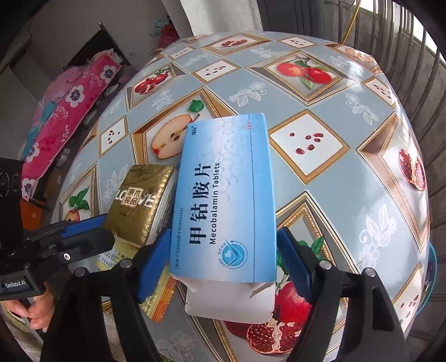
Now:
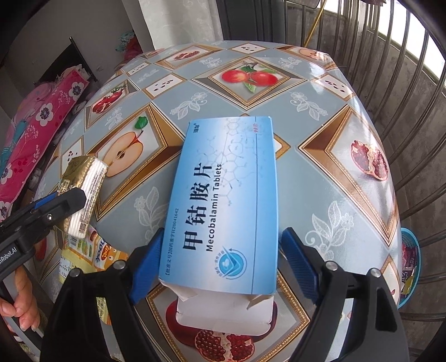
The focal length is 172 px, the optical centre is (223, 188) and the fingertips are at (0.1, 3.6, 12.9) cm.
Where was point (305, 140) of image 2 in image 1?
[361, 143]
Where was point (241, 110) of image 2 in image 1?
[303, 106]
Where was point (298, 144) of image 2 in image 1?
[356, 147]
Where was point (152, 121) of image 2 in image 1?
[208, 105]
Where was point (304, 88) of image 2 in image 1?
[356, 90]
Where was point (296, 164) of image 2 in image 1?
[353, 166]
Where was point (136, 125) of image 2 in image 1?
[191, 108]
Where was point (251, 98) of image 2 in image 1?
[310, 94]
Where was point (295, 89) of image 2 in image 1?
[348, 90]
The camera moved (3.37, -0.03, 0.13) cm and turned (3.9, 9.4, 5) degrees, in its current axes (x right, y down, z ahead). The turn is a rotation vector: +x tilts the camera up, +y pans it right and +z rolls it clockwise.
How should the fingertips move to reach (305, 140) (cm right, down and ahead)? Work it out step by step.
Match in image 1: (361, 143)
Lens distortion: too large to triangulate
Estimated depth ≈ 15.3 cm
Right of the camera ≈ 8.2 cm
Down from the camera ≈ -4.8 cm
Offset = (right, down, depth) − fingertips = (8.2, -4.8, 15.3) − (0.1, 3.6, 12.9) = (8.1, -8.4, 2.4) cm
Between the fingers? no
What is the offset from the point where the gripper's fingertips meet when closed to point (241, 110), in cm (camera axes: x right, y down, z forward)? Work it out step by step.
Match in image 1: (303, 106)
Lens distortion: too large to triangulate
Estimated depth ≈ 18.3 cm
Right of the camera ≈ 2.1 cm
Down from the camera ≈ -8.9 cm
Offset = (right, down, depth) − fingertips = (2.1, -8.9, 18.3) − (0.1, 3.6, 12.9) = (2.0, -12.5, 5.4) cm
Between the fingers? no
